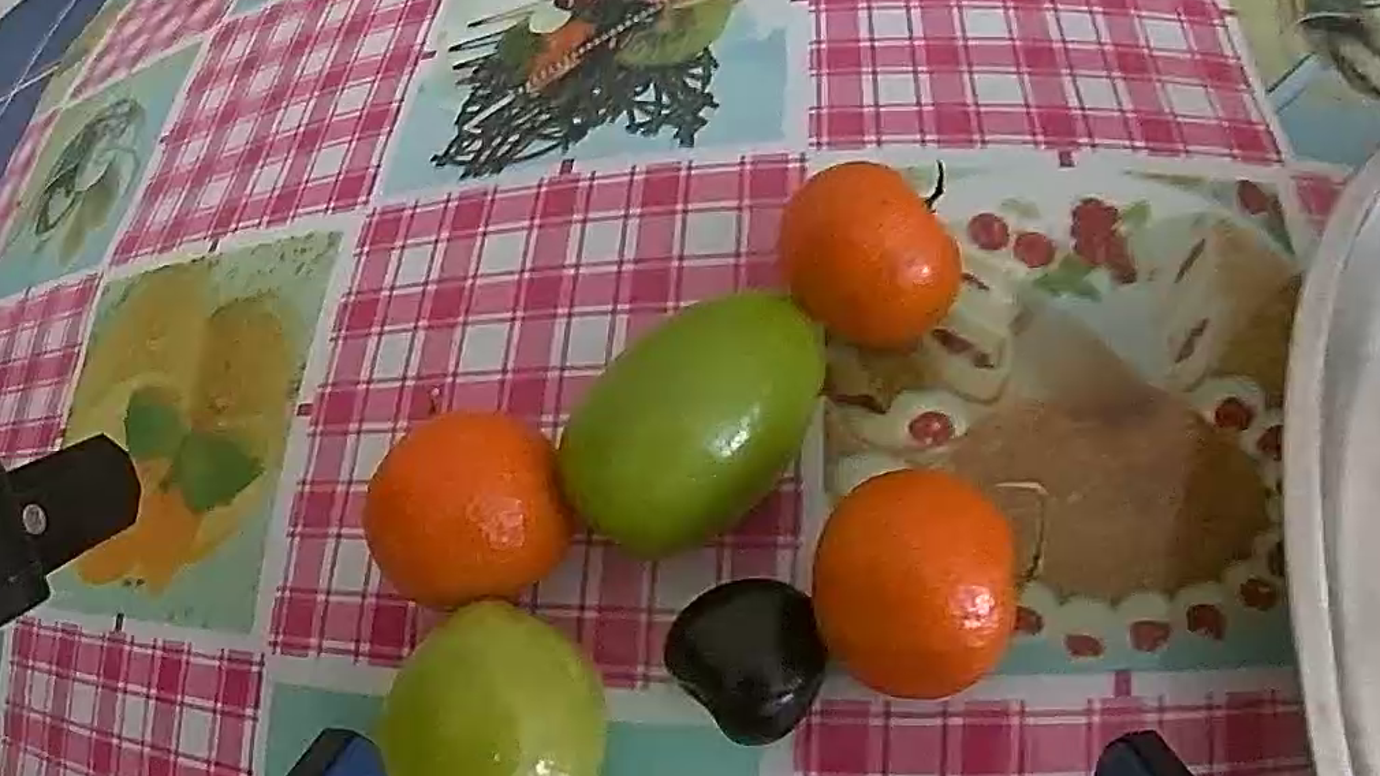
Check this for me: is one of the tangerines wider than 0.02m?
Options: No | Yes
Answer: Yes
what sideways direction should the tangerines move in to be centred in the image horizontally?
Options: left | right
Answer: left
